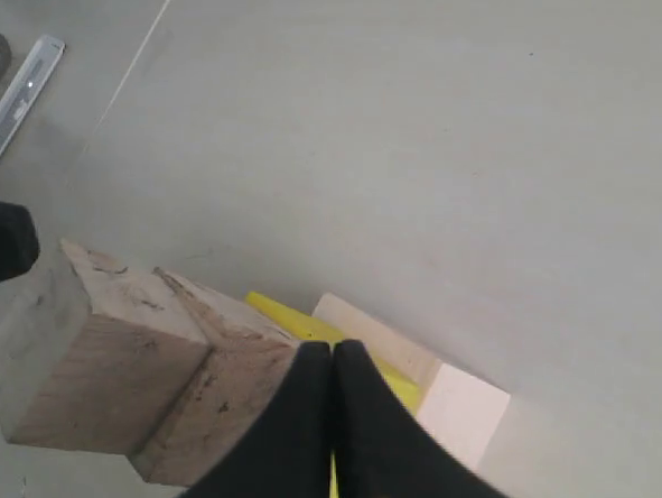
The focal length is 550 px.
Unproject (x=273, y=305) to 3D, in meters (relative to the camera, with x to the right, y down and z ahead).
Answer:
(-0.024, 0.024, 0.235)

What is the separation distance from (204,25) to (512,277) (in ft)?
1.727

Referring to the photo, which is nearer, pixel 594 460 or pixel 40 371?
pixel 40 371

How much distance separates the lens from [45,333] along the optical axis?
0.150 m

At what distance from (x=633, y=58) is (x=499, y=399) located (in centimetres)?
20.6

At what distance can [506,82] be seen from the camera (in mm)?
362

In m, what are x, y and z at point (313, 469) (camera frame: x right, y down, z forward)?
(-0.002, 0.028, 0.073)

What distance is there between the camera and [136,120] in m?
0.698

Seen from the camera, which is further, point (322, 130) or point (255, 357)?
point (322, 130)

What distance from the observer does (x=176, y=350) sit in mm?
156

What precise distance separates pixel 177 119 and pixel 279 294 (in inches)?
12.04

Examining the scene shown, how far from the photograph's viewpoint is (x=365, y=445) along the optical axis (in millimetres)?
79

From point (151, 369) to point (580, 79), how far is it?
298 millimetres

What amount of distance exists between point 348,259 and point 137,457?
24.6cm

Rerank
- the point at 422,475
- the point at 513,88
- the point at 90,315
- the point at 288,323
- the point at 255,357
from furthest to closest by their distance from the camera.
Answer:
the point at 513,88
the point at 288,323
the point at 255,357
the point at 90,315
the point at 422,475

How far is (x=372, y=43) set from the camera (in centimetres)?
46.0

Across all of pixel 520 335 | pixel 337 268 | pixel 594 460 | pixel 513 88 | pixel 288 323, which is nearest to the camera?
pixel 288 323

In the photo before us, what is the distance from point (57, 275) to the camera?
0.158 metres

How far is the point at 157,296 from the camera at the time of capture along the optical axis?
6.77 inches

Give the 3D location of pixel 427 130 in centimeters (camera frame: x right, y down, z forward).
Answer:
(6.8, -8.4, 38.9)

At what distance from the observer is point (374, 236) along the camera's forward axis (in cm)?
38.7

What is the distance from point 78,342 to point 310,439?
85 millimetres

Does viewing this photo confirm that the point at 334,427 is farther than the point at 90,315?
No
